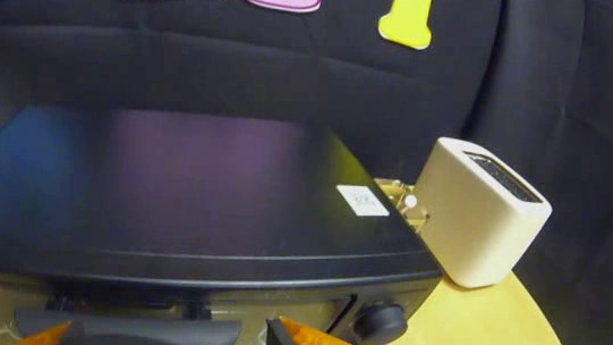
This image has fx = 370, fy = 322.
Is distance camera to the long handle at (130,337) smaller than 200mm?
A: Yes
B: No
A
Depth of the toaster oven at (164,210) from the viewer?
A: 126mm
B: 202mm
B
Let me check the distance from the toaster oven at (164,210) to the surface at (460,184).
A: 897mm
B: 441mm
B
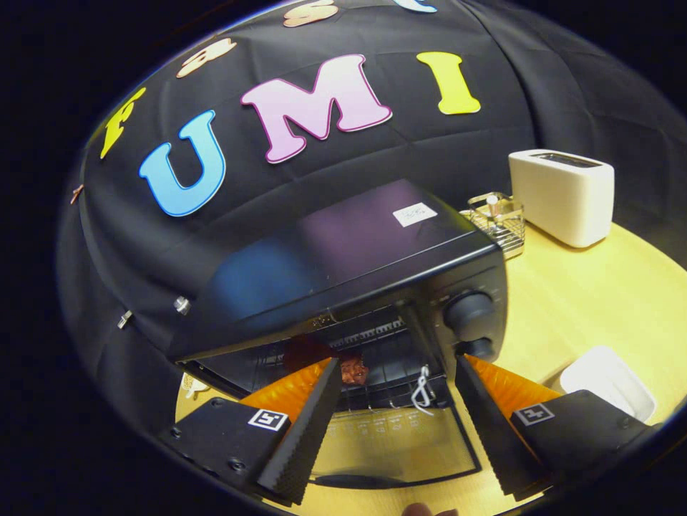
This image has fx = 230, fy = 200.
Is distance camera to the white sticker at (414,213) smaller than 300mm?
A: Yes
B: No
A
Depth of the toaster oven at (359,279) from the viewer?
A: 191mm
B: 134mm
B
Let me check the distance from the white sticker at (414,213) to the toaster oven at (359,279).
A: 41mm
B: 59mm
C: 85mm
C
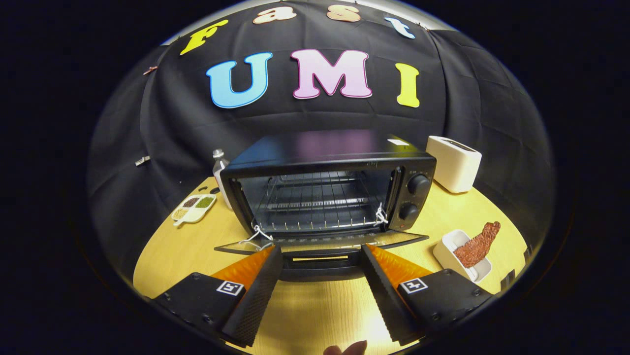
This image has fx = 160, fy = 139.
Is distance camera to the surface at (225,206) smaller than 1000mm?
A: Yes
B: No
A
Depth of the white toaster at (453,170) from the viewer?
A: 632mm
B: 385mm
B
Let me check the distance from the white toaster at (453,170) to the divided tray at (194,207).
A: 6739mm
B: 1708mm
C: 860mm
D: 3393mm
C
